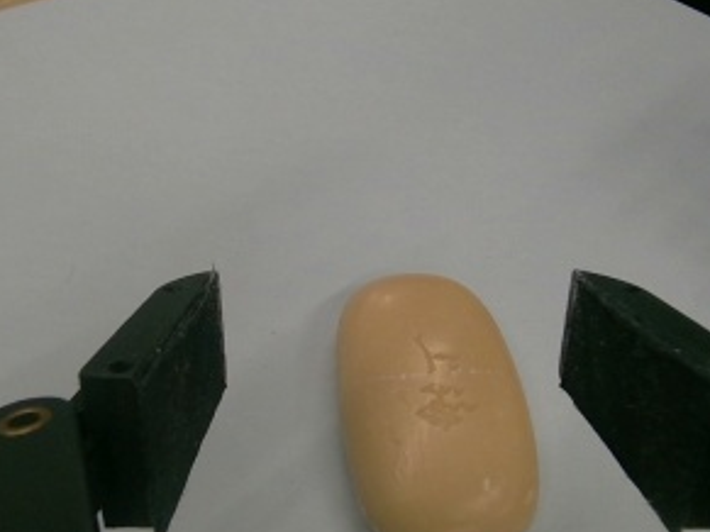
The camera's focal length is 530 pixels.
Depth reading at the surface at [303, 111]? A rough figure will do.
Approximately 26 centimetres

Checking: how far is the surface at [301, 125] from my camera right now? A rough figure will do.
Approximately 26 centimetres

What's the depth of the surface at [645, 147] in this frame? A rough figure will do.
Approximately 27 centimetres

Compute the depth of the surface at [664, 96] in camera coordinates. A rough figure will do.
Approximately 30 centimetres

